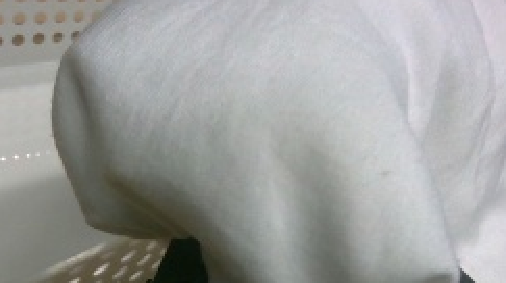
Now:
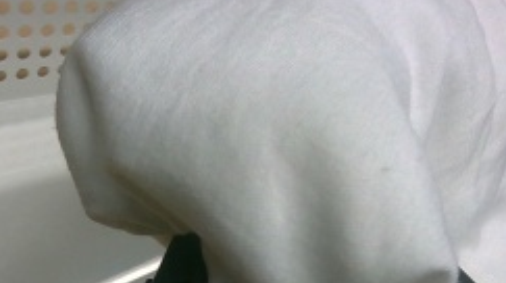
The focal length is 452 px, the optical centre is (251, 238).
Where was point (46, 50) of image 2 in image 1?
[43, 16]
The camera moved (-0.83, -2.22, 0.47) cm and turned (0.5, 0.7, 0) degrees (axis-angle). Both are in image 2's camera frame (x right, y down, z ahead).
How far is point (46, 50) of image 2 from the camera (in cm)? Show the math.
In image 1: (43, 16)
Lens distortion: small
Corrected for the turn = (43, 16) rotated by (-0.5, -0.7, 0) degrees = (37, 20)
Parallax in y = 20 - 50 = -30 px
Pixels from centre = 20 - 238 = -218 px
Depth = (focal length × move down - pixels from centre × move ahead) / parallax = (452 × (-2.22) - (-218) × 0.47) / (-30) = (-1003.44 - (-102.46)) / (-30) = -900.98 / (-30) = 30.0 cm
